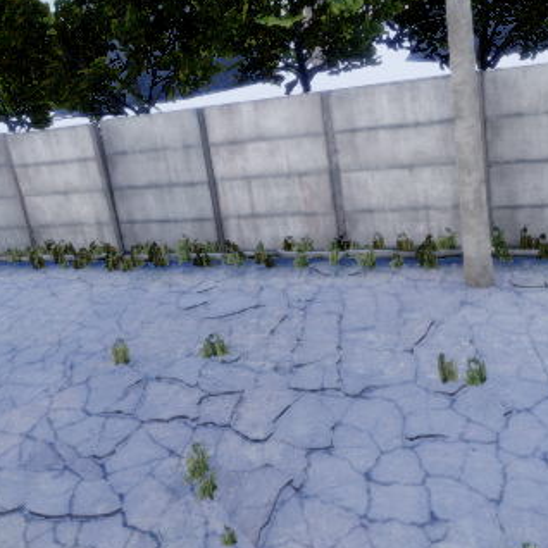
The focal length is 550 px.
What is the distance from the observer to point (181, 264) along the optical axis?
45.2 feet

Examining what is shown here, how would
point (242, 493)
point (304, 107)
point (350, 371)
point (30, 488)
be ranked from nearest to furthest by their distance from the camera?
1. point (242, 493)
2. point (30, 488)
3. point (350, 371)
4. point (304, 107)

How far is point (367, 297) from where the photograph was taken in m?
10.9

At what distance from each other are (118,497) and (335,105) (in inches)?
339

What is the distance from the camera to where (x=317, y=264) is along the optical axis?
1242cm

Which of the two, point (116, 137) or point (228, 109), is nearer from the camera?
point (228, 109)

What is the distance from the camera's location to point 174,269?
1349 cm

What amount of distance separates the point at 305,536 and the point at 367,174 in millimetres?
7973

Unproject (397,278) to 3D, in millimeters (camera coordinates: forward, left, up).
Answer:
(11558, -2385, 29)

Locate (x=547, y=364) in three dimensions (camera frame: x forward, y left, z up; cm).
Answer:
(846, -368, -112)

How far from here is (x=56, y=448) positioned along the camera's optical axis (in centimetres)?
784

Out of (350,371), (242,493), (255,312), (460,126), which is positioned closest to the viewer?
(242,493)

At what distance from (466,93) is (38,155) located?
35.8ft

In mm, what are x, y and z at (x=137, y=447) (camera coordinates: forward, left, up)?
(7715, 1863, -2215)

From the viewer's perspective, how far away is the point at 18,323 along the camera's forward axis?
38.5 ft

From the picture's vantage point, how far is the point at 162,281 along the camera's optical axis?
42.3ft

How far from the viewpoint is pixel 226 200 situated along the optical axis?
13.5 meters

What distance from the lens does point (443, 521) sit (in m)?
6.27

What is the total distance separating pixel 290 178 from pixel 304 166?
449 mm

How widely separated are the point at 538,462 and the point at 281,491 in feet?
9.18

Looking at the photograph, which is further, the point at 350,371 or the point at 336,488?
the point at 350,371

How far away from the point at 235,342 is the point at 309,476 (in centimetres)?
337
